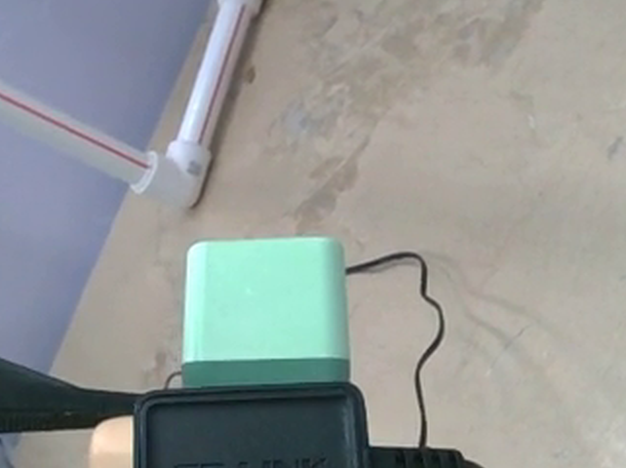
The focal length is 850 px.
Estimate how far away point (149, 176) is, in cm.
61.6
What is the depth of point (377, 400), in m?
0.439
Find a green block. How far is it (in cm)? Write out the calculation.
Location: (264, 336)
Endpoints: (185, 314), (345, 308)
Size in pixels = √((345 - 185)² + (314 - 308)²) = 160 px
Actual size ≈ 3.9 cm
Distance from the camera = focal length × actual size / size in pixels = 850 × 3.9 / 160 = 20.7 cm
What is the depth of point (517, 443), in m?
0.365
